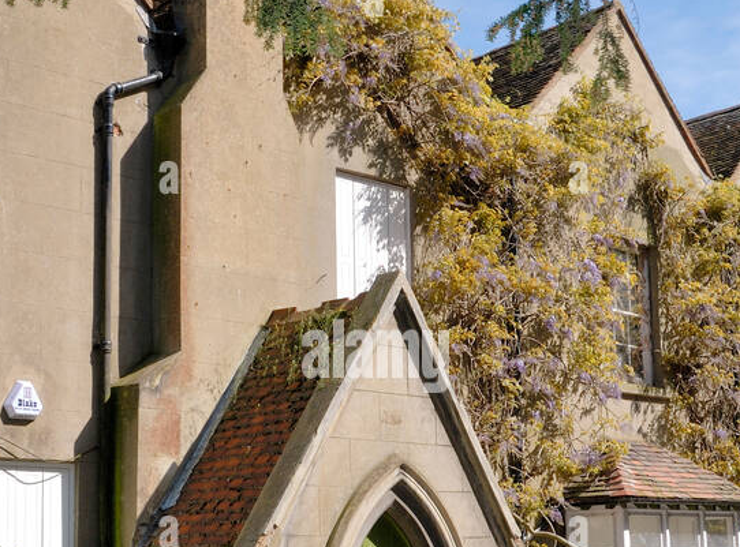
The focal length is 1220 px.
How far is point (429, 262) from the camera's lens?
51.7 ft

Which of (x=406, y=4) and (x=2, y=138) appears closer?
(x=2, y=138)

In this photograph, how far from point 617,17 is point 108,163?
33.0 ft

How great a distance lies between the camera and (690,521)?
56.3ft

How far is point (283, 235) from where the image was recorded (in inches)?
554

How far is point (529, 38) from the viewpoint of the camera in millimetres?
7020

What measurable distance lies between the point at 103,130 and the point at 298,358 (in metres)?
3.17

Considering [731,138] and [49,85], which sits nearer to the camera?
[49,85]

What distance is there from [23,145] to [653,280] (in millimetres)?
10667

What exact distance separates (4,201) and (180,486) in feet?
10.9

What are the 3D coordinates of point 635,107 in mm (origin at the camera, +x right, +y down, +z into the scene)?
(4154, -2566, 19496)

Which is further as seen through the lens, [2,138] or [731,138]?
[731,138]

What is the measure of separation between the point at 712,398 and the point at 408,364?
853 cm

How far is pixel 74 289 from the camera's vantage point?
41.2 ft

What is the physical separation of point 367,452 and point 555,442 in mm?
5162

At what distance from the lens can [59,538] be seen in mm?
11955

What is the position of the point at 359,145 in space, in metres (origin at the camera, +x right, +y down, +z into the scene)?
(-0.13, -1.56, 15.36)

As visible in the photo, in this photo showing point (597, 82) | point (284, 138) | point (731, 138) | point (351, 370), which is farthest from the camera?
point (731, 138)

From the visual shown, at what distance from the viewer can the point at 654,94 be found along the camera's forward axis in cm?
2041

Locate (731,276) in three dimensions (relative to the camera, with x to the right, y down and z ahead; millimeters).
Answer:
(5875, 64, 19940)

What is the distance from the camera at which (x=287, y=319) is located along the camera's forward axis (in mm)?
13234

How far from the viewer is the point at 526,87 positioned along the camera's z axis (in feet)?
62.5

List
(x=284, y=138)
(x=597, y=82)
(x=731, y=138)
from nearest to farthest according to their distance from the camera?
(x=597, y=82), (x=284, y=138), (x=731, y=138)
